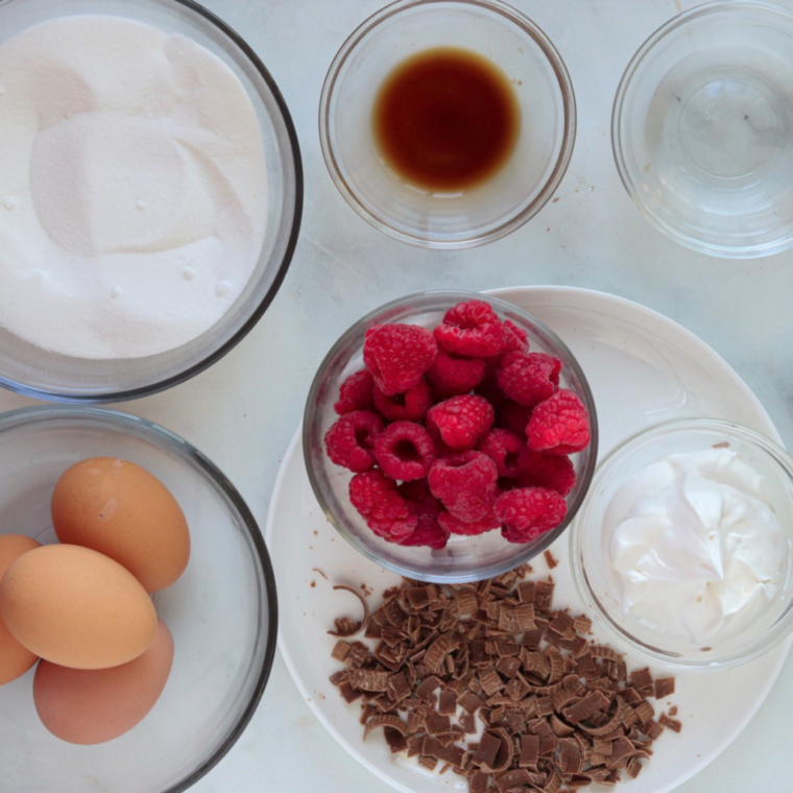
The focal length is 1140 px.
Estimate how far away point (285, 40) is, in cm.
46.1
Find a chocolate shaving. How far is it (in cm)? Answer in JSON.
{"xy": [346, 621], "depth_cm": 46.3}
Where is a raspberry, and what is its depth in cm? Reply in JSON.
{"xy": [399, 356], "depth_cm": 37.1}
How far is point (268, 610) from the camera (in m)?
0.43
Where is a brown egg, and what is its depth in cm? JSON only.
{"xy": [102, 694], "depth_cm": 40.9}
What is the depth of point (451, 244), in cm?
45.3
